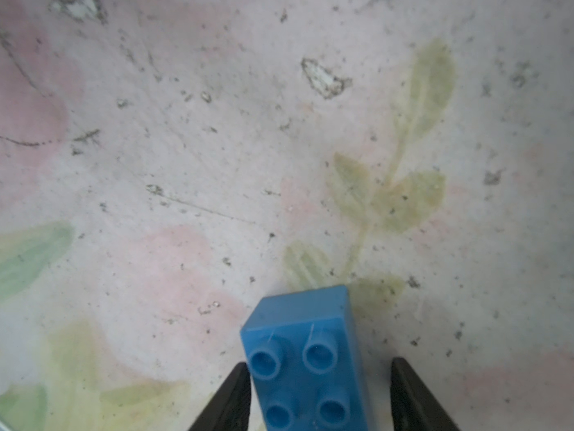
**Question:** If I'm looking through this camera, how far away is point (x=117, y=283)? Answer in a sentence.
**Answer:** The distance between the lens and point (x=117, y=283) is 0.115 m.

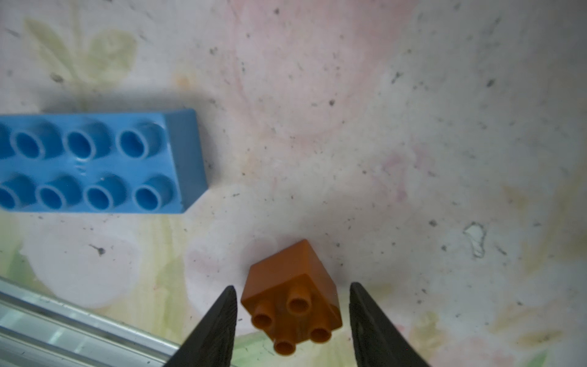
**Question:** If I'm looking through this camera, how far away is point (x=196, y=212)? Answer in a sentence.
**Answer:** The distance between the lens and point (x=196, y=212) is 0.093 m.

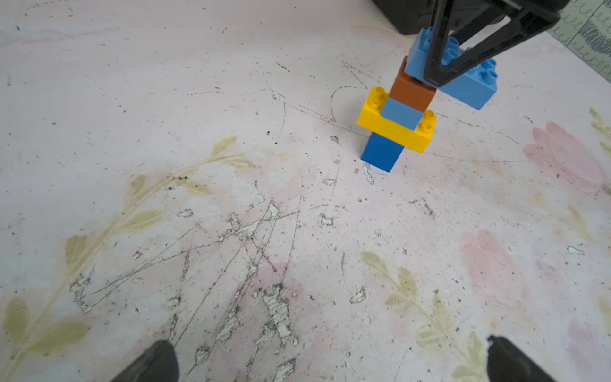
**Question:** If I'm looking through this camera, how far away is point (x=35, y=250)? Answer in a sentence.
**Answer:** The distance between the lens and point (x=35, y=250) is 0.227 m.

